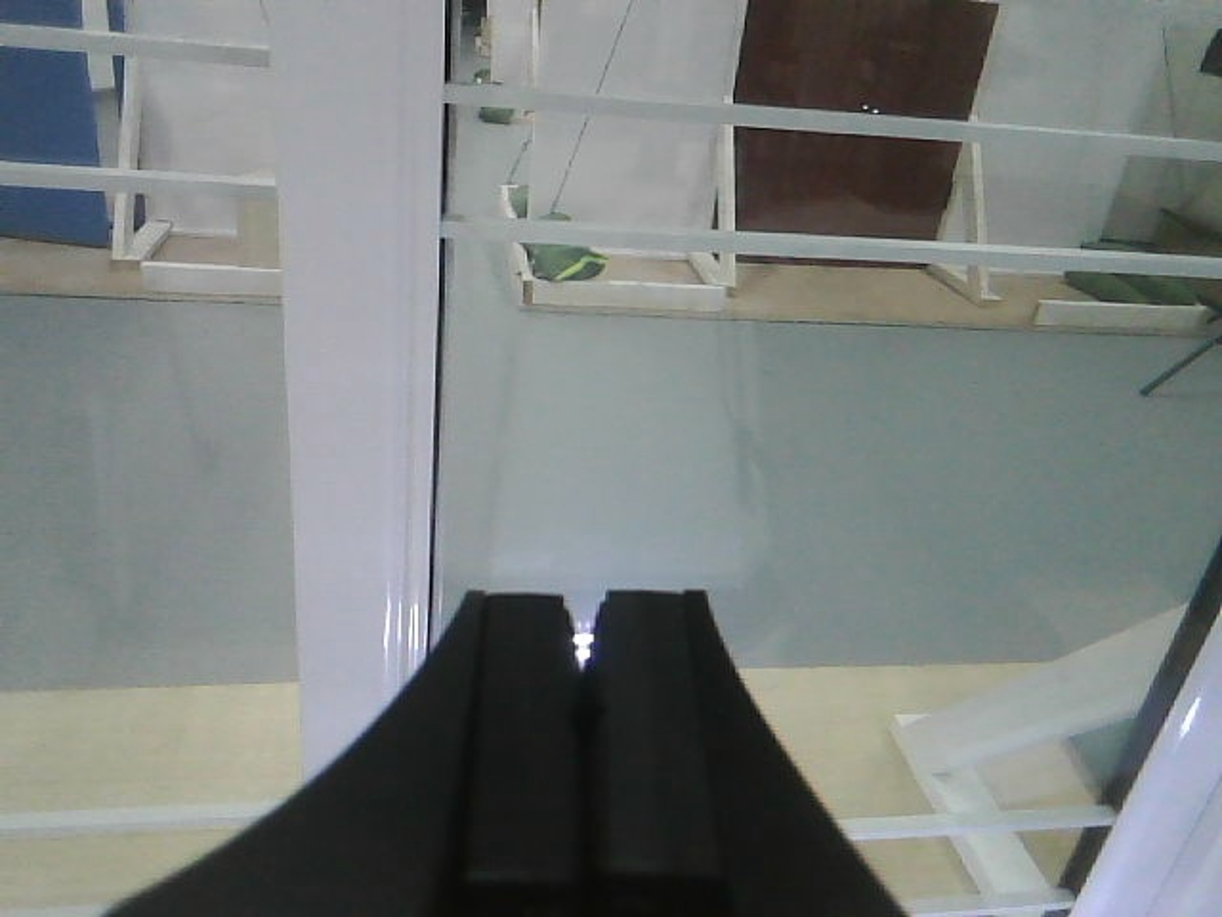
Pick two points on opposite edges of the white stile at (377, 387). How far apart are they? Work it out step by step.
True span ≈ 7.8 cm
Edges: (287, 387), (434, 387)
Apparent span = 434 - 287 = 147 px
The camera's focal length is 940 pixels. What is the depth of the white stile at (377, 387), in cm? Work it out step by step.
Distance from the camera = focal length * true span / apparent span = 940 * 7.8 / 147 = 49.9 cm
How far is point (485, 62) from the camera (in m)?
0.453
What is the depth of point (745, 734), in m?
0.085
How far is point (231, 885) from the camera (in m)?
0.067
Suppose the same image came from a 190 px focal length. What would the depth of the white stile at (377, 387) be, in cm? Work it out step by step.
Distance from the camera = focal length * true span / apparent span = 190 * 7.8 / 147 = 10.1 cm
